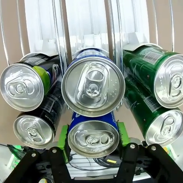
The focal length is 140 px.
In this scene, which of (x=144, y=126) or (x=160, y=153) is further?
(x=144, y=126)

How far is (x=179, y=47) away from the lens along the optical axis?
233 millimetres

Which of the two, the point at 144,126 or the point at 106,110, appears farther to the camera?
the point at 144,126

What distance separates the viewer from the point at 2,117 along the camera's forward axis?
286 millimetres

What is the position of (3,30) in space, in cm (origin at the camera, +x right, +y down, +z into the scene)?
(-16.7, -11.9, 21.1)

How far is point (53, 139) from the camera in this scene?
0.151 m

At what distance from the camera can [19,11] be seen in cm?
19.9

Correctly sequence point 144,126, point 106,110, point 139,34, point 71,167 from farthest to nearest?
point 71,167 → point 139,34 → point 144,126 → point 106,110

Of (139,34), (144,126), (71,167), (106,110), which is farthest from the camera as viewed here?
(71,167)

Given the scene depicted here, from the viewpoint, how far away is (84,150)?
4.98 inches

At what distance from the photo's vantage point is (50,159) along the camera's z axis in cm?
9.4

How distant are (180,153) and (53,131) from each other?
0.526 metres

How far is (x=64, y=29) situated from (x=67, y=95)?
0.148 m

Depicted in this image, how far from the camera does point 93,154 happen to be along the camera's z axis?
0.423ft

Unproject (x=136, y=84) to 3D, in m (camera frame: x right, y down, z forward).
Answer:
(0.067, -0.010, 0.199)

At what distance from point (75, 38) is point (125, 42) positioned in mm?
86

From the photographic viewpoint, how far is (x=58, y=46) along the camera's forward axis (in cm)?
22.2

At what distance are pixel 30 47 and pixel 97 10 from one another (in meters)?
0.132

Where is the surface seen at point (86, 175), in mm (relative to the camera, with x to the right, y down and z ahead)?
(-20, 407, 589)

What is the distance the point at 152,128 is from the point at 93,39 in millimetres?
166

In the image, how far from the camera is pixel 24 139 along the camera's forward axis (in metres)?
0.155

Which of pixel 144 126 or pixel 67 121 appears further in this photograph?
pixel 67 121

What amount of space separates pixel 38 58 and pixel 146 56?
4.78 inches
